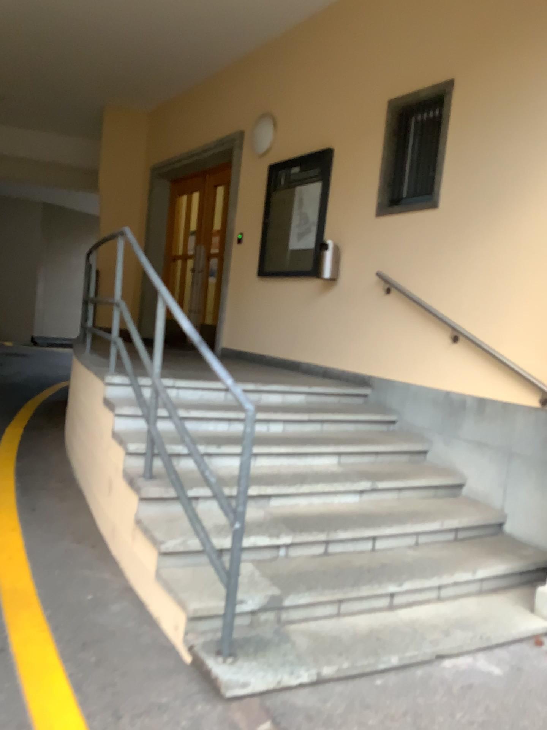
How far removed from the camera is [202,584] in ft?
8.60

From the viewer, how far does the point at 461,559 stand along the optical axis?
3254mm

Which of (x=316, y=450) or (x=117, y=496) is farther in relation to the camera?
(x=316, y=450)

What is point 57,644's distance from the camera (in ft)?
8.00

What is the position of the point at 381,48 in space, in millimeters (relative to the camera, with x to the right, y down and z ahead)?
(867, -2445, 4777)

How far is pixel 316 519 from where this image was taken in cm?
321

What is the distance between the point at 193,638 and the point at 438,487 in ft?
6.50

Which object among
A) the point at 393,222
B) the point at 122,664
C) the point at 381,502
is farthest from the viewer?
the point at 393,222

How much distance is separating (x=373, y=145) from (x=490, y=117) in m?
1.10

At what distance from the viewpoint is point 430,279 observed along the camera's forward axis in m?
4.28

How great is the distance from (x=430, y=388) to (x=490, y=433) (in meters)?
0.61

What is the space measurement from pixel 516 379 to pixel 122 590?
2.52 metres

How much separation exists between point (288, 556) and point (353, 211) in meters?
3.03

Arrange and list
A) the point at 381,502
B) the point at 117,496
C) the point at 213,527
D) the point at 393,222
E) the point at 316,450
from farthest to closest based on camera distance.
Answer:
1. the point at 393,222
2. the point at 316,450
3. the point at 381,502
4. the point at 117,496
5. the point at 213,527

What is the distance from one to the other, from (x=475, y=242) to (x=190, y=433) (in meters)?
2.22

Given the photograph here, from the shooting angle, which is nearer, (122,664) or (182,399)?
(122,664)

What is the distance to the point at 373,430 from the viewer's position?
14.1 ft

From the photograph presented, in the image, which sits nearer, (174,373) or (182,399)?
(182,399)

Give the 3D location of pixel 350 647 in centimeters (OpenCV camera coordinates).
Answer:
(32, 121, 251)

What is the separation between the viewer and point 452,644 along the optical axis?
266cm

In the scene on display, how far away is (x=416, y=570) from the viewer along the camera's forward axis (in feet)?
10.1

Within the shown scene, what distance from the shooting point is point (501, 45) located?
386 cm

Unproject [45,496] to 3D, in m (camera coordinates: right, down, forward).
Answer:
(-1.54, 0.94, 4.09)
